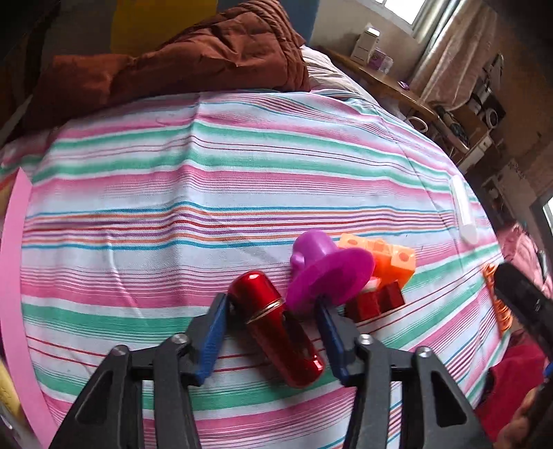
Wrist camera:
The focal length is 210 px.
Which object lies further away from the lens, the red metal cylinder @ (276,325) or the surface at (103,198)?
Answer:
surface at (103,198)
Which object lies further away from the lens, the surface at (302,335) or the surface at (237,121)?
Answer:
surface at (237,121)
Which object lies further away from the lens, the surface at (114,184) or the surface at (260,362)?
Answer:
surface at (114,184)
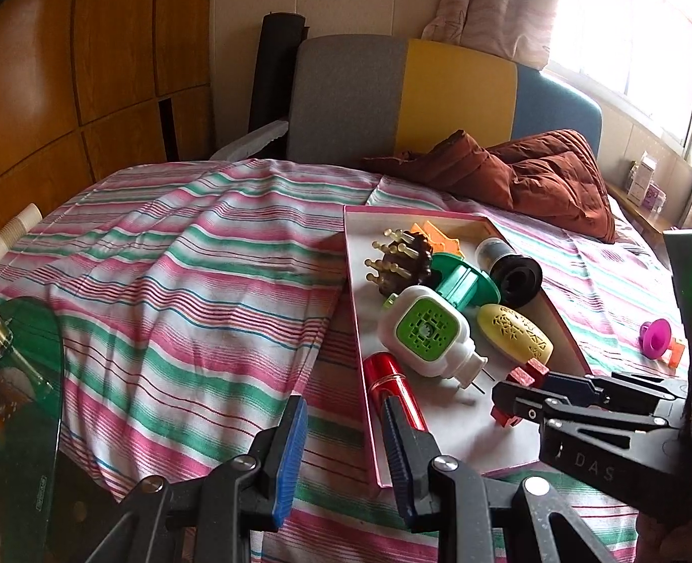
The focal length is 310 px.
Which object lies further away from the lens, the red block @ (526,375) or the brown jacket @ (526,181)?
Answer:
brown jacket
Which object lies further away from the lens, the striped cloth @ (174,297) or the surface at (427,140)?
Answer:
surface at (427,140)
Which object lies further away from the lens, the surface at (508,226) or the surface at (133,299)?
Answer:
surface at (508,226)
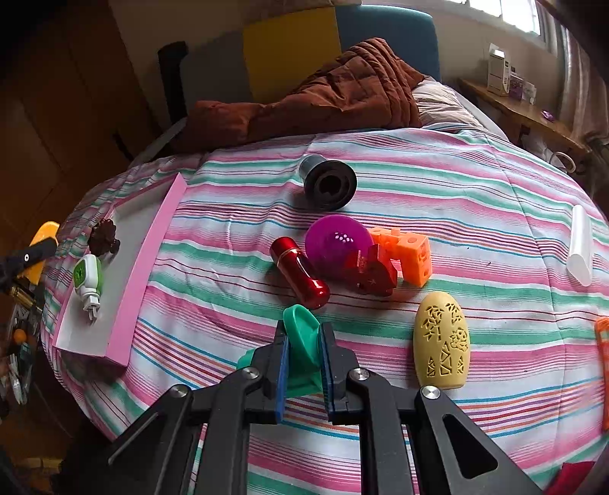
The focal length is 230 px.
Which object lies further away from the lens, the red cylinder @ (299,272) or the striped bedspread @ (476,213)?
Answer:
striped bedspread
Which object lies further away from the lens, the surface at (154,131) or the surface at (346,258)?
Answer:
surface at (154,131)
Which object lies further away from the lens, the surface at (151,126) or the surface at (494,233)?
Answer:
surface at (151,126)
